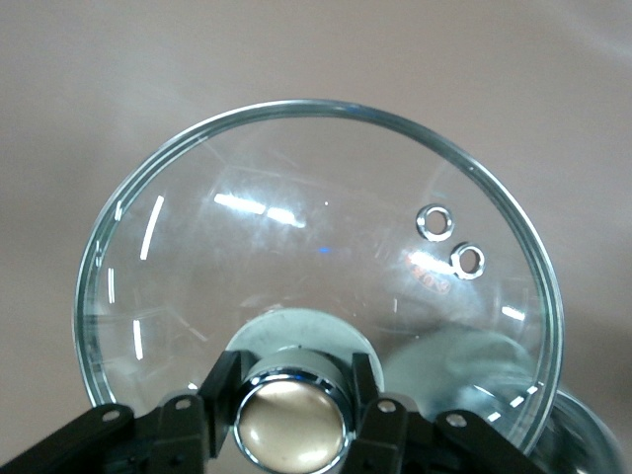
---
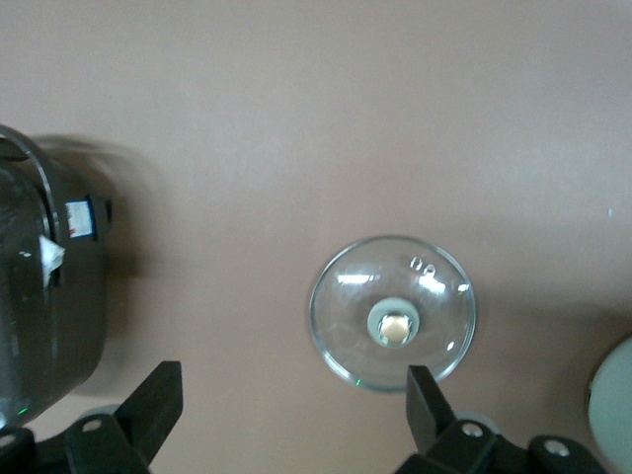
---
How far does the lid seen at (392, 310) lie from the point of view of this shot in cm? 52 centimeters or so.
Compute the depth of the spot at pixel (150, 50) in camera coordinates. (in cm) Depth: 54 centimeters.
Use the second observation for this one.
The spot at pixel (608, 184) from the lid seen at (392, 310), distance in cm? ~34 centimeters
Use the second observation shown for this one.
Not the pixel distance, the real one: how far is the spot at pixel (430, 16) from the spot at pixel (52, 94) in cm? My estimate is 56 centimeters.
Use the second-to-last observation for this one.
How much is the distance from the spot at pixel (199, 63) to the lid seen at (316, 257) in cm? approx 37 centimeters
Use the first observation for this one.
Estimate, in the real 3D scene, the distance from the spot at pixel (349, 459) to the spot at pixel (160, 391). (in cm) That's roughly 16 centimeters.
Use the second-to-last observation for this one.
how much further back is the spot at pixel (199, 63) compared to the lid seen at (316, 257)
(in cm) It's 26 centimeters deeper.
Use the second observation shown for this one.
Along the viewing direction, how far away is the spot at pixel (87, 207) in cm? 51 centimeters.
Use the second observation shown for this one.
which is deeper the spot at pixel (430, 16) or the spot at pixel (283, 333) The spot at pixel (283, 333), by depth.
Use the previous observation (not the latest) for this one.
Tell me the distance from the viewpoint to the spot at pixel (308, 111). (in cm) 17 centimeters from the camera.
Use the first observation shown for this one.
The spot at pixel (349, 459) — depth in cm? Roughly 9 centimeters.
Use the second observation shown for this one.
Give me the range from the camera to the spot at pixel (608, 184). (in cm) The spot at pixel (608, 184) sits about 51 centimeters away.
